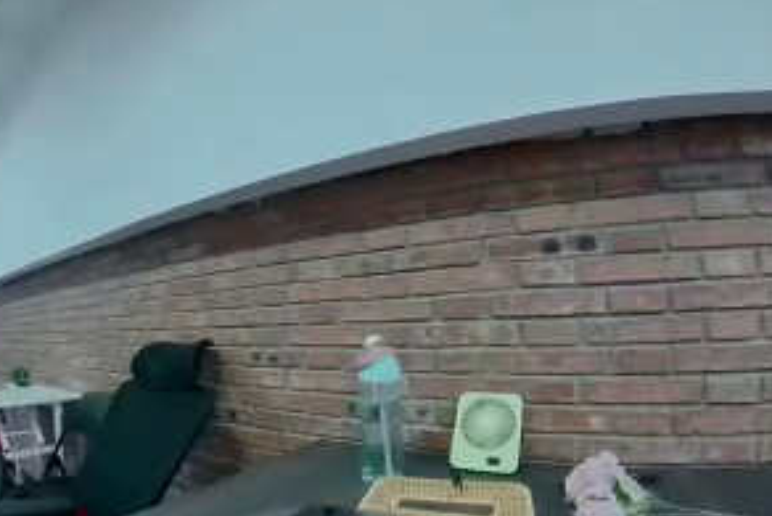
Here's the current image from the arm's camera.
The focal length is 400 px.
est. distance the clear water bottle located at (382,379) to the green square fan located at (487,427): 25.6cm
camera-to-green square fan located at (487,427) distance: 76.8cm
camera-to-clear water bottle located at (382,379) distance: 71.5cm
